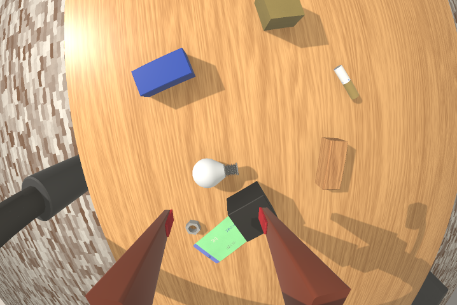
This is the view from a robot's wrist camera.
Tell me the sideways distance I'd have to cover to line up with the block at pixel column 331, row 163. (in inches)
6.0 in right
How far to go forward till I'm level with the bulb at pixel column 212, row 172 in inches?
approx. 3.3 in
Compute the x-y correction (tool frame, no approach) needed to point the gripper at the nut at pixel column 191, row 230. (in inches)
1.4 in left, 3.7 in down
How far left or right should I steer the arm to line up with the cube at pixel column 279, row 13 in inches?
2.9 in right
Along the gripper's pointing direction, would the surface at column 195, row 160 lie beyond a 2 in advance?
yes
